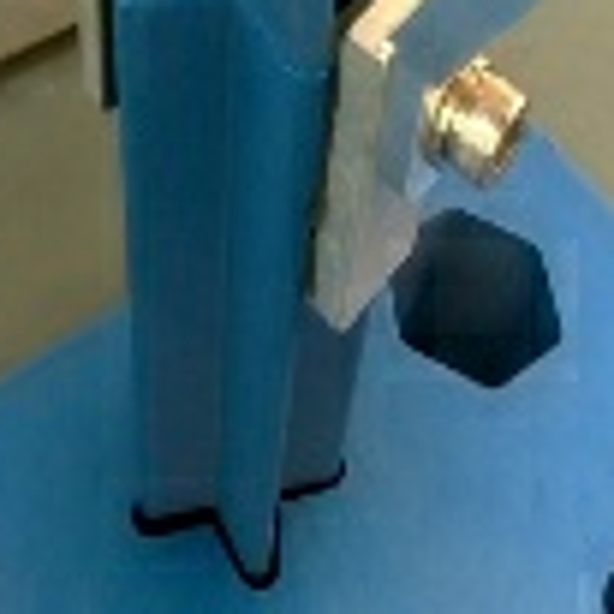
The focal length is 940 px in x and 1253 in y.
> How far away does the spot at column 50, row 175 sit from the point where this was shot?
31.1 cm
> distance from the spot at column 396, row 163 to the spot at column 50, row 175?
21.8 cm
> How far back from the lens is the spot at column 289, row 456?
18.7 cm
